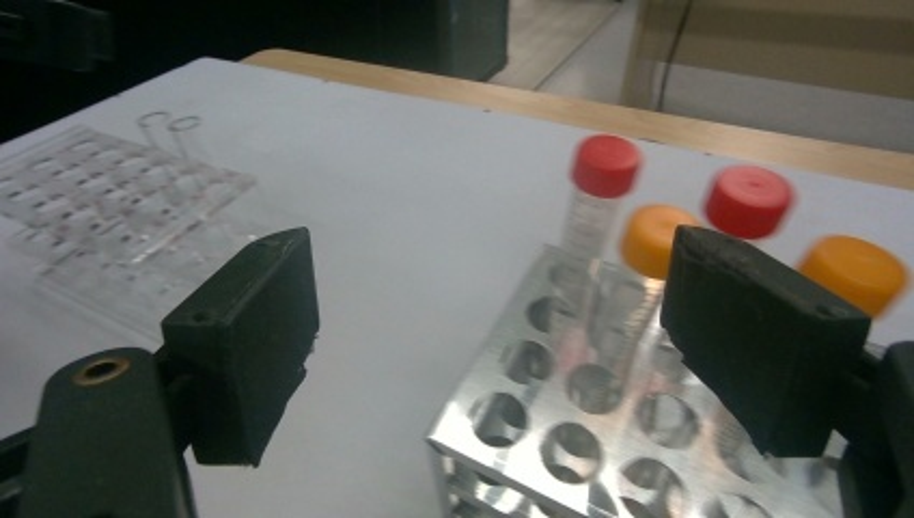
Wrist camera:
Give me the range from the camera to the orange cap at pixel x=848, y=264. In m, please. Tell me briefly. Approximately 0.112 meters.
How wide does the hand have to open to take the red cap at pixel x=606, y=160 in m? Tell me briefly. About 0.018 meters, judging by the image.
